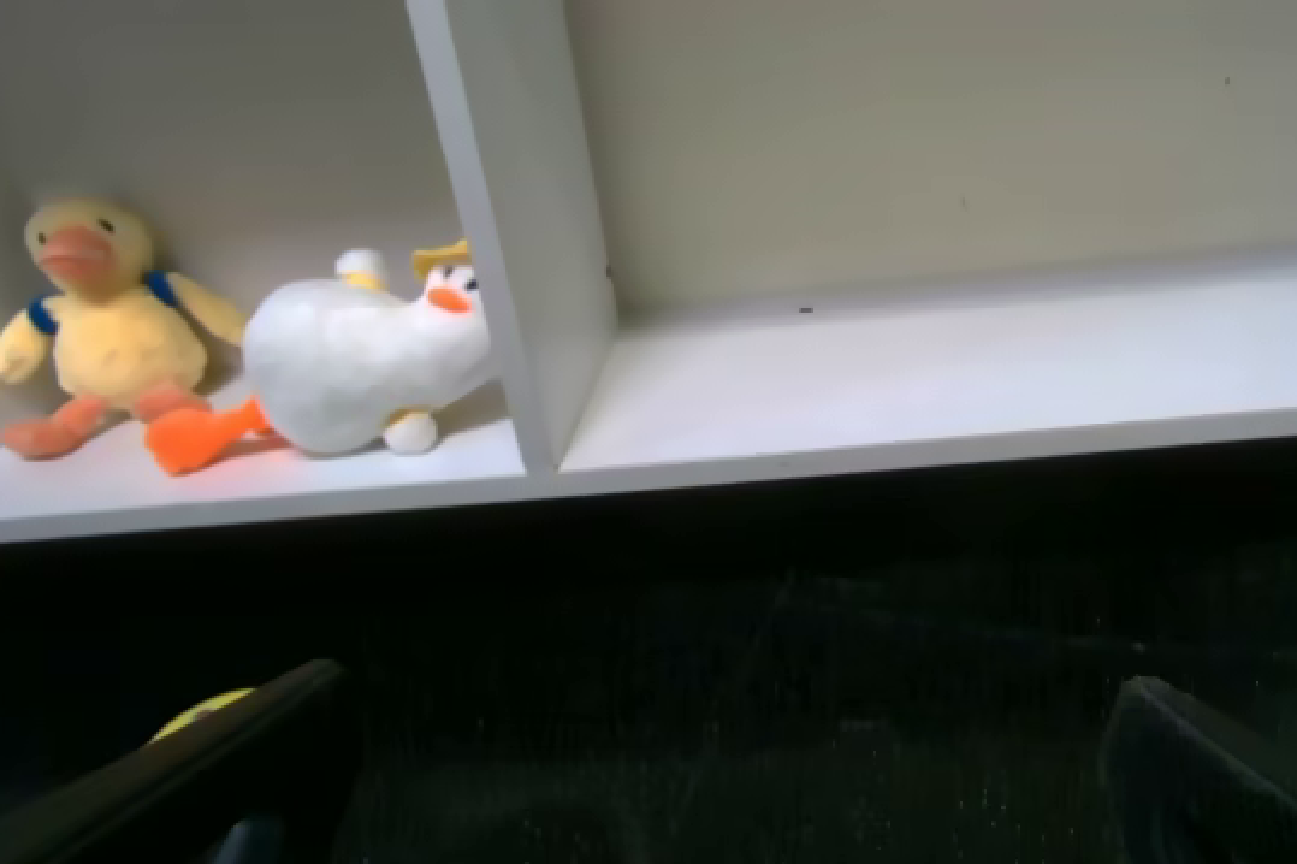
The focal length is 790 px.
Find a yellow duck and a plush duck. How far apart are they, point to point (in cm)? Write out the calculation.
Yellow duck: at (119, 338), depth: about 39.8 cm
Plush duck: at (364, 359), depth: about 31.8 cm
Difference across the image: about 16.4 cm
Depth difference = 39.8 - 31.8 = 8.0 cm
Distance = sqrt(difference across the image^2 + depth difference^2) = sqrt(16.4^2 + 8.0^2) = 18.2 cm
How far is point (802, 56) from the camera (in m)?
0.406
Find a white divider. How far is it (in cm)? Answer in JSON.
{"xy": [492, 44], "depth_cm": 27.9}
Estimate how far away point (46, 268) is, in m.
0.383
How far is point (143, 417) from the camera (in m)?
0.400
